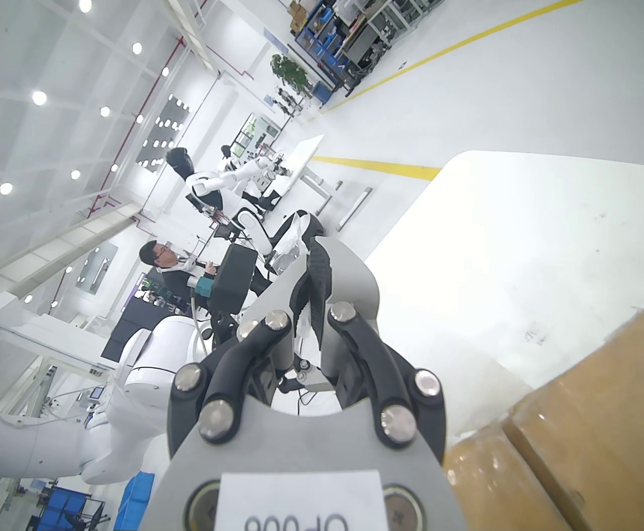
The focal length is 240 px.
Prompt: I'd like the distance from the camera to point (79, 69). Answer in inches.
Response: 137.1 inches

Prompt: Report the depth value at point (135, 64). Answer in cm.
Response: 450.4 centimeters

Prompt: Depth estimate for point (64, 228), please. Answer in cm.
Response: 503.9 centimeters

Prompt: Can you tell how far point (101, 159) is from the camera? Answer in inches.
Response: 202.3 inches

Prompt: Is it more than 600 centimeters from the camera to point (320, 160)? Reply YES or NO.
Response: NO

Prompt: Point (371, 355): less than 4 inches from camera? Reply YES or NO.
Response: YES

